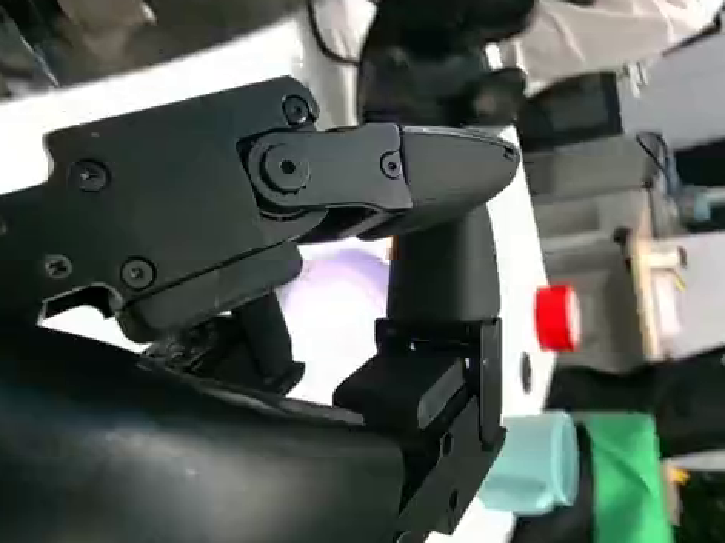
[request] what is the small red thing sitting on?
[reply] a white tabletop
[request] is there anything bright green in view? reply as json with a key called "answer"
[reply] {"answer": "yes"}
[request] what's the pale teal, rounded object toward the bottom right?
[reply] a cup
[request] Say whether the spot at (556,317) sits closer to the lens than the spot at (474,525) does. (Y/N)
[reply] N
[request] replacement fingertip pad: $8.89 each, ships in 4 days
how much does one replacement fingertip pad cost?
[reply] $8.89
[request] In this picture, how far from the camera is the spot at (722,113)?
[reply] It's about 91.7 inches away.
